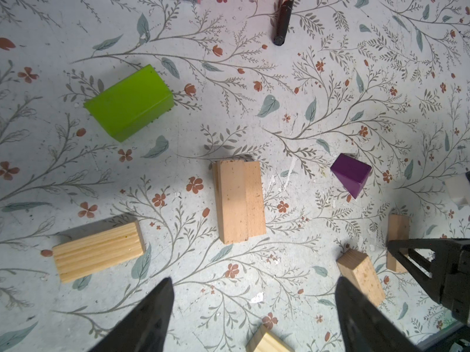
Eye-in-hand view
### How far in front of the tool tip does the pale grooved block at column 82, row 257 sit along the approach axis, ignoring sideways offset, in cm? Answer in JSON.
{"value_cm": 5.8}

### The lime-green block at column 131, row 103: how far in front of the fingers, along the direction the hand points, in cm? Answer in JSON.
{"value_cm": 11.3}

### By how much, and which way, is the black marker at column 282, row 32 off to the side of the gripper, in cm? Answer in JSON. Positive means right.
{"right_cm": 3.6}

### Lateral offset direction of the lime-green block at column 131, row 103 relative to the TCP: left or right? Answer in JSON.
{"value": "left"}

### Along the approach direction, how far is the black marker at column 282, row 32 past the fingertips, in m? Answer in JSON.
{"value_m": 0.217}

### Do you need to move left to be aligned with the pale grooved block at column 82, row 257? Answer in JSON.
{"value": true}

